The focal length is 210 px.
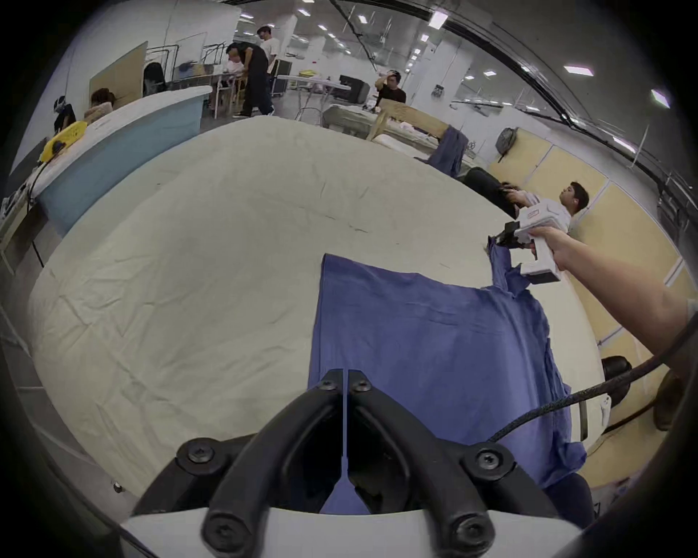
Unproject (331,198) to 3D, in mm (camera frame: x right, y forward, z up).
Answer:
(-35, 381, 159)

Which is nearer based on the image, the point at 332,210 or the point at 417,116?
the point at 332,210

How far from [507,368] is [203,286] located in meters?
0.457

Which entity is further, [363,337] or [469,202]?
[469,202]

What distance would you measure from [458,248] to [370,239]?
9.13 inches

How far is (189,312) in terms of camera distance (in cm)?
18.1

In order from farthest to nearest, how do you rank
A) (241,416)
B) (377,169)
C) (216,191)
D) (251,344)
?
(377,169) → (216,191) → (251,344) → (241,416)

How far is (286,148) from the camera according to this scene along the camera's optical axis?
0.489 m

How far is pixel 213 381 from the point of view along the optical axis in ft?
0.503

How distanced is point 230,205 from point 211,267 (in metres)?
0.134

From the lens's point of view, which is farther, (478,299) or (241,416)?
(478,299)

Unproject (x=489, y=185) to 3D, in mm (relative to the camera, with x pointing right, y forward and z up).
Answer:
(1010, 1171, 685)

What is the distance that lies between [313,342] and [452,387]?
181mm

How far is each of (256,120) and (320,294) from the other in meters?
0.852

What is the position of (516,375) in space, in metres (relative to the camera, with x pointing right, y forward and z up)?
(0.286, 0.252, -0.163)

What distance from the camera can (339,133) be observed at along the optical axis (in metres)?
0.738

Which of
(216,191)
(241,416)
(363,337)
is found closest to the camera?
(241,416)

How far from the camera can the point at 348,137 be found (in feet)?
2.382

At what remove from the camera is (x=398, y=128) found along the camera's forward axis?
147.2 centimetres

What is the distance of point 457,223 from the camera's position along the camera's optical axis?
0.510 m

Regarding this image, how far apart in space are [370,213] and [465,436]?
1.299 ft

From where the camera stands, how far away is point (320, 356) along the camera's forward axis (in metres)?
0.204

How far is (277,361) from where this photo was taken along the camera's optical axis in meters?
0.187
